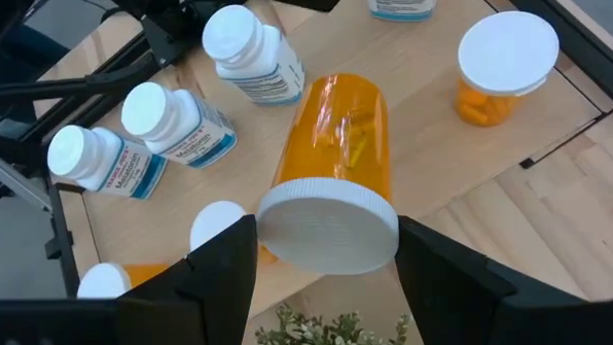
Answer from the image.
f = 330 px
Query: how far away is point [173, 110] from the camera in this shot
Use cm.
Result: 22.8 centimetres
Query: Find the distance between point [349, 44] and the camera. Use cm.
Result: 28.3 centimetres
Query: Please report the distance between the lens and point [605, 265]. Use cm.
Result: 31.3 centimetres
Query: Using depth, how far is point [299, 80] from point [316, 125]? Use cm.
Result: 16.5 centimetres
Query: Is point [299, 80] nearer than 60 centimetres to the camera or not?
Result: yes
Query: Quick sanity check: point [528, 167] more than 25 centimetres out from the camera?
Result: yes
